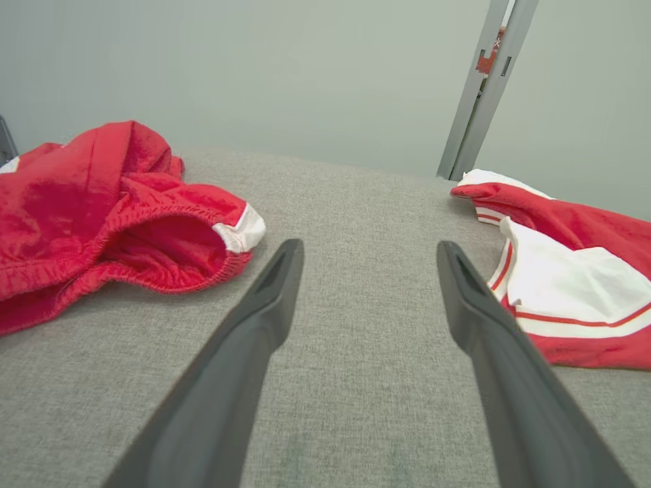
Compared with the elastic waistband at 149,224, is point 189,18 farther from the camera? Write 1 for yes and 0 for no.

1

